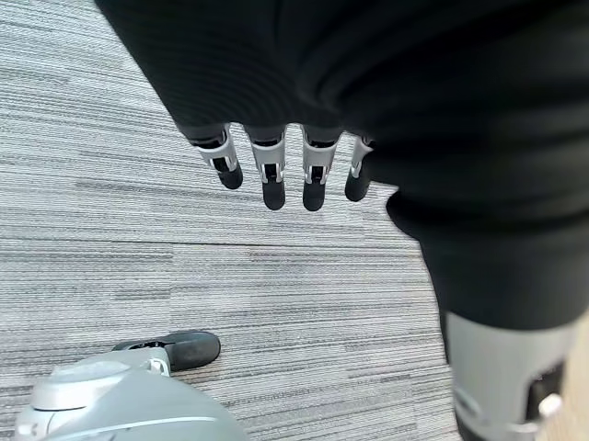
Q: From the camera's point of view, is the spot at pixel (546, 312) more than 4 centimetres away? Answer yes or no.
A: Yes.
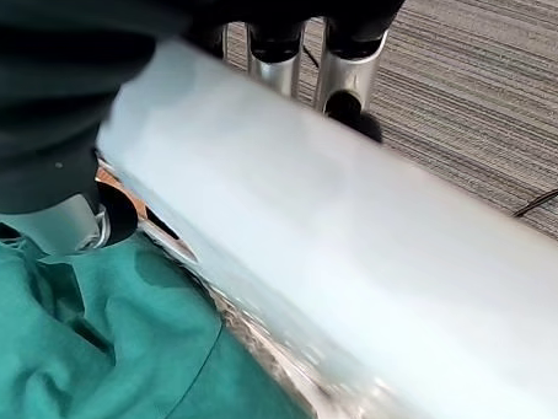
Q: From the camera's point of view, is the spot at pixel (208, 205) more than 3 centimetres away? Answer yes or no.
A: Yes.
